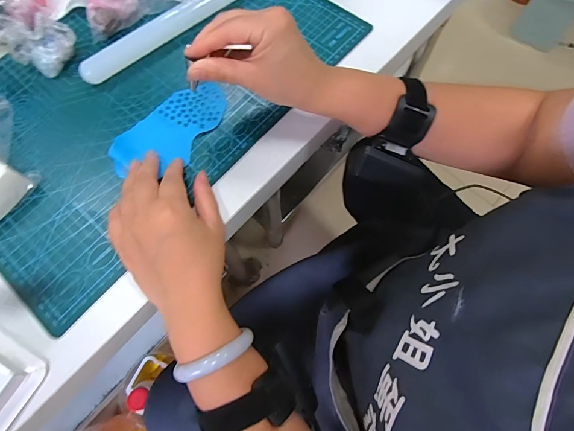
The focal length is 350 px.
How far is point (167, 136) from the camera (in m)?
0.36
